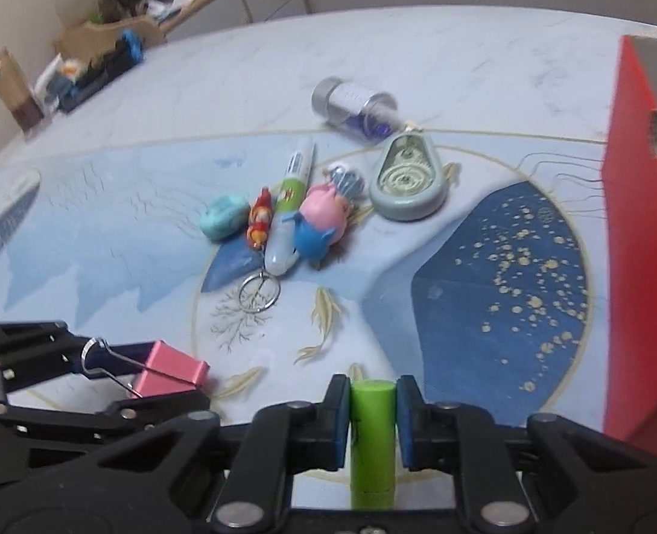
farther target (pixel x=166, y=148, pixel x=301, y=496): pixel x=166, y=148
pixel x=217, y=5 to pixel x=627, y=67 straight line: 35.5 inches
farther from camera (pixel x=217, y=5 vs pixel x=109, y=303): pixel x=217, y=5
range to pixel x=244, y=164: 15.0 inches
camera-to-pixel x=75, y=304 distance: 13.1 inches
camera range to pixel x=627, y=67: 7.2 inches
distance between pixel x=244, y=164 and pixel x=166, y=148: 5.0 inches
